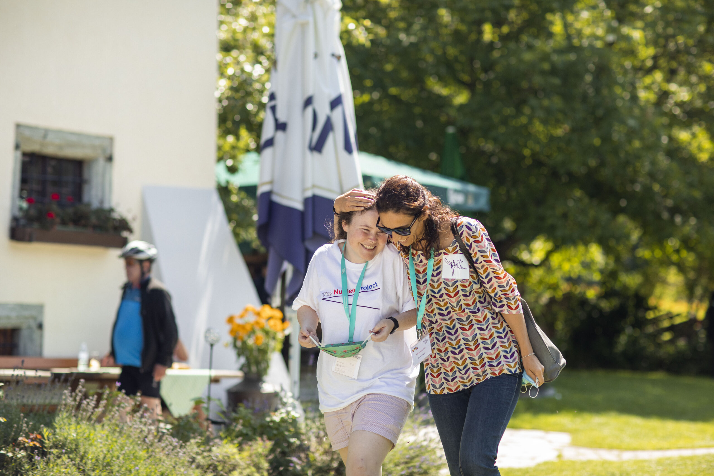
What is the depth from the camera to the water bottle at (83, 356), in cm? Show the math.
Edges: (84, 342), (82, 371)
Physical size across the line of sight ≈ 22.3 cm
Apparent size = √((84 − 82)² + (371 − 342)²) = 29 px
Focal length ≈ 1490 px
Depth = focal length × physical size / apparent size = 1490 × 22.3 / 29 = 1145.8 cm
